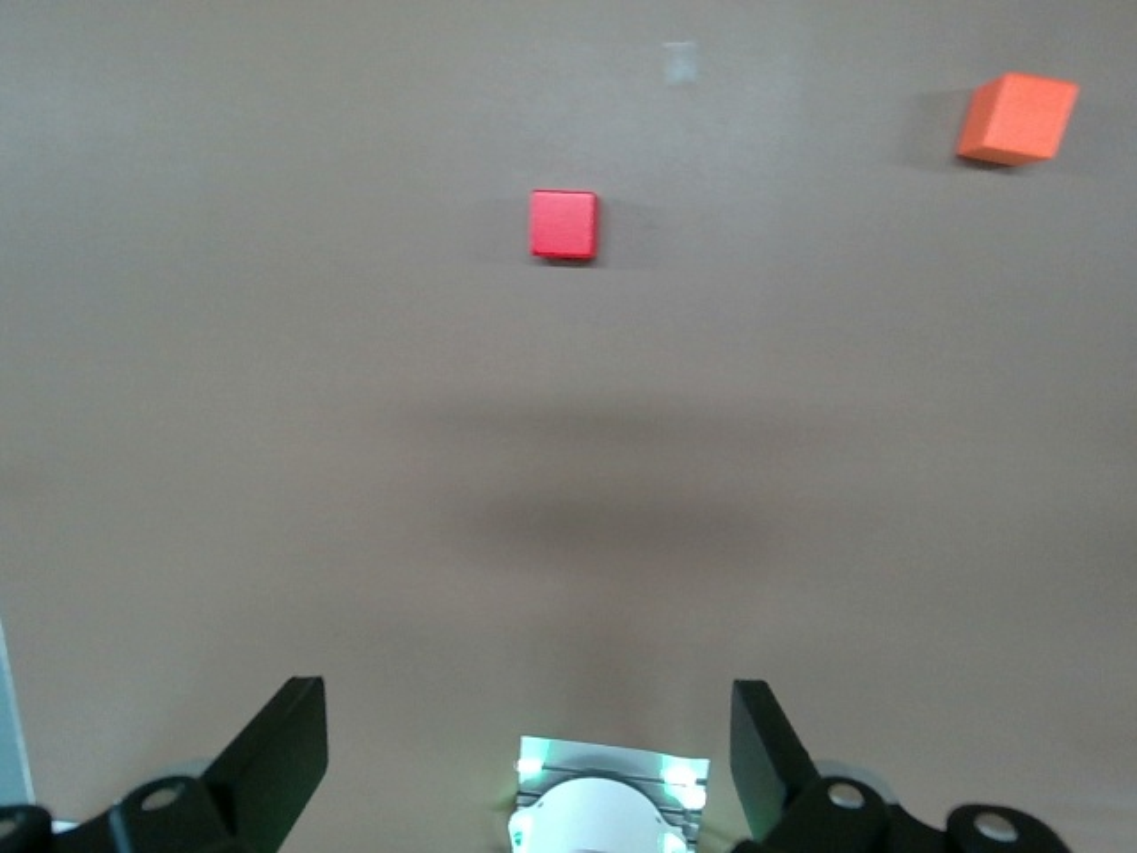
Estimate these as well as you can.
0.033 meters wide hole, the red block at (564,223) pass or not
no
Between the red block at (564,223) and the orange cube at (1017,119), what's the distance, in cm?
33.2 centimeters
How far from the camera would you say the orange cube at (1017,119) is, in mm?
486 millimeters
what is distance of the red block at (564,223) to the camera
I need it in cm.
52.8 centimeters
